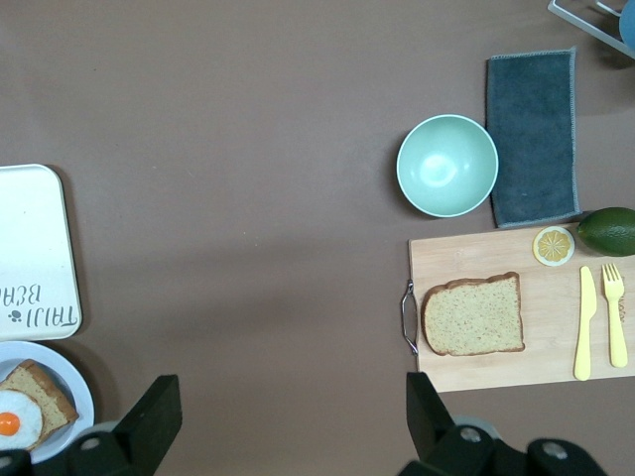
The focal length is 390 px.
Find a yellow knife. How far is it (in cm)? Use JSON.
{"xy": [587, 287], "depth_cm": 55.7}
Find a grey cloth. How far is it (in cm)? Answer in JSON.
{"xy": [530, 126], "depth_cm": 54.1}
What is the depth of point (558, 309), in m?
0.564
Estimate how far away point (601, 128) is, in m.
0.543
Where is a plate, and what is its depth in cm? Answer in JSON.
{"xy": [32, 349], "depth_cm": 56.4}
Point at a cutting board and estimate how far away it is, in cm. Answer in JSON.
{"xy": [483, 255], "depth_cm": 55.7}
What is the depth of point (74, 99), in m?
0.553
